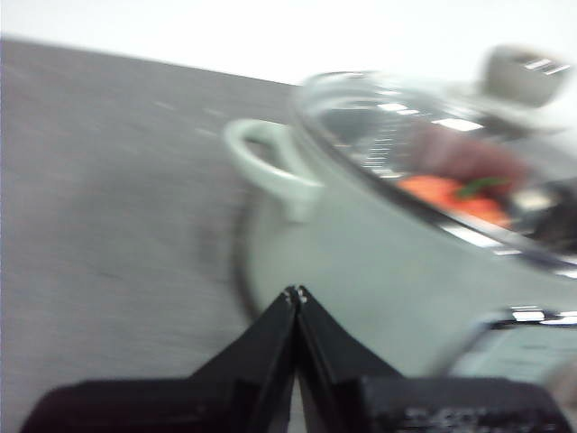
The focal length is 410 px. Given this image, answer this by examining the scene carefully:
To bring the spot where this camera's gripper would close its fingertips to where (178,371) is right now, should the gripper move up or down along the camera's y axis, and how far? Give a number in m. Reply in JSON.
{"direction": "down", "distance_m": 0.061}

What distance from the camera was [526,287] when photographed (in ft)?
0.552

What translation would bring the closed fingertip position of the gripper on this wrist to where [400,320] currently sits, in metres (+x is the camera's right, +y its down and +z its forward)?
(0.049, 0.021, 0.058)

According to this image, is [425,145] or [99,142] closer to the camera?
[425,145]

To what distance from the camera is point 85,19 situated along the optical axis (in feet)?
2.114

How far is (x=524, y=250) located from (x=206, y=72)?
2.135 feet

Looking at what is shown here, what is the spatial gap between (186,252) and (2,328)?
0.125 meters

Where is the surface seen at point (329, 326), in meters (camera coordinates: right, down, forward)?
(0.008, 0.027, 0.101)

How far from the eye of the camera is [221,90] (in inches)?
25.61

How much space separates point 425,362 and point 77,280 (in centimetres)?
21.7

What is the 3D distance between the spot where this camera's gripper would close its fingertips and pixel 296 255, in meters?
0.085

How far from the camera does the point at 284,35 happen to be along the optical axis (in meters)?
0.744

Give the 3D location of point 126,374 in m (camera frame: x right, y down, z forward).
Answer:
(-0.092, 0.086, 0.225)

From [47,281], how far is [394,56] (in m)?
0.757

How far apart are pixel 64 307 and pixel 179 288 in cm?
7.0

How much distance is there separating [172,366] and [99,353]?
0.134 ft

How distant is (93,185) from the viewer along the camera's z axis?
0.355 metres

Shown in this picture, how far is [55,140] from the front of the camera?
1.301ft

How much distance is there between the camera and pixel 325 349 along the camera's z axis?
89 millimetres

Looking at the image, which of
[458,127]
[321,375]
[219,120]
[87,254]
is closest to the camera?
[321,375]

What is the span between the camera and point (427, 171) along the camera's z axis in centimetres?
34.8

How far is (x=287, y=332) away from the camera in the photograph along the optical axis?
0.102m

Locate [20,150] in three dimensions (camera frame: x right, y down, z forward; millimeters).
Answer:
(-246, -60, 368)

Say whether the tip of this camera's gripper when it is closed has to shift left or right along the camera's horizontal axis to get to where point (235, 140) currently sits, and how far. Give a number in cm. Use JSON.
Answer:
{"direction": "left", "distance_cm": 3.1}

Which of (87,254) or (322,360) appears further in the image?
(87,254)

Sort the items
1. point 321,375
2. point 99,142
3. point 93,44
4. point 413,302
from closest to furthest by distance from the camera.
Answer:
point 321,375
point 413,302
point 99,142
point 93,44

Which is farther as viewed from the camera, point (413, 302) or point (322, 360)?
point (413, 302)
